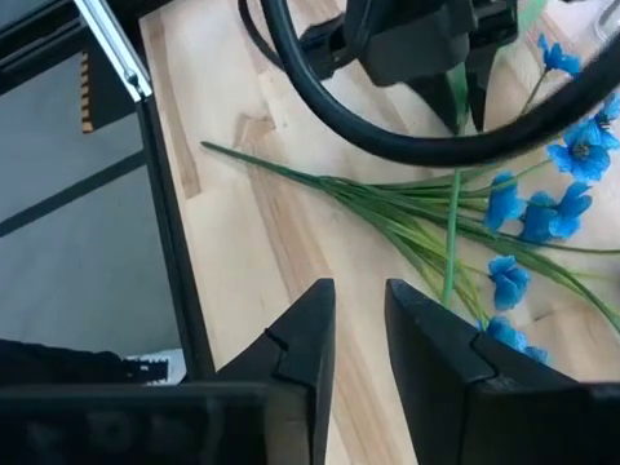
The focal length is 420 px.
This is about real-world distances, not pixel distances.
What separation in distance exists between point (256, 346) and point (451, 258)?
8.35 inches

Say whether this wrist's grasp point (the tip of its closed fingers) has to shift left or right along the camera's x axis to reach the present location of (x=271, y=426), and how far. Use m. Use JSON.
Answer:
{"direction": "left", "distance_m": 0.019}

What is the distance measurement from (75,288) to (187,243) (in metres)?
1.27

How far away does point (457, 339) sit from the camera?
0.07 m

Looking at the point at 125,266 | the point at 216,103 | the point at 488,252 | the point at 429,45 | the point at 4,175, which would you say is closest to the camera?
the point at 429,45

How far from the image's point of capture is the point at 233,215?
32.2 cm

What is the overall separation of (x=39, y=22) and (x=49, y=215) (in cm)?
129.4

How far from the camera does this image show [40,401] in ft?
0.12

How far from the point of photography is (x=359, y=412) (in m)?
0.25

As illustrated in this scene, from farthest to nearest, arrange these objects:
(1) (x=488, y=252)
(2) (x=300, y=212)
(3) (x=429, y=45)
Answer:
(2) (x=300, y=212) → (1) (x=488, y=252) → (3) (x=429, y=45)

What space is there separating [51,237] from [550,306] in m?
1.66

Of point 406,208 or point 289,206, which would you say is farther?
point 289,206

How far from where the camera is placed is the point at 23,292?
145.3 centimetres

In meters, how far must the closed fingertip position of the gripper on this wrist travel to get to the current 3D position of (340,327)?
0.16

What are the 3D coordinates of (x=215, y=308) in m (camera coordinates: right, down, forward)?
(-0.067, 0.053, 0.299)

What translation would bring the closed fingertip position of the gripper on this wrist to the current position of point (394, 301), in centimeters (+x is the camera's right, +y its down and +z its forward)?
(0.3, -0.3, -1.7)

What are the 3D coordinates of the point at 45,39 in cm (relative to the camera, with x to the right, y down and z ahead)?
(-28.0, -20.5, 45.0)

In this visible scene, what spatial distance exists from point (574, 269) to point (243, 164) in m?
0.24

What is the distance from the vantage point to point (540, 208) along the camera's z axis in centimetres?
24.5

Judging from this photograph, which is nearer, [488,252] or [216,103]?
[488,252]

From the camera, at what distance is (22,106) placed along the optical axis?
1826 mm

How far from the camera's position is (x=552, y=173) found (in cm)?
25.9

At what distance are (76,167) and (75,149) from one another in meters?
0.09

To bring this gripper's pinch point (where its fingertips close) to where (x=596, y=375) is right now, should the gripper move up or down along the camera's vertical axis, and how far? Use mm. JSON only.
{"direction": "down", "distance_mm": 59}

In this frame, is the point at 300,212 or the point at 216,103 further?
the point at 216,103

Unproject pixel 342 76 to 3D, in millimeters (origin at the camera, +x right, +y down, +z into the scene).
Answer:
(27, -126, 337)

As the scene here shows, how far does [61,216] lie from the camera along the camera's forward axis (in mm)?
1534
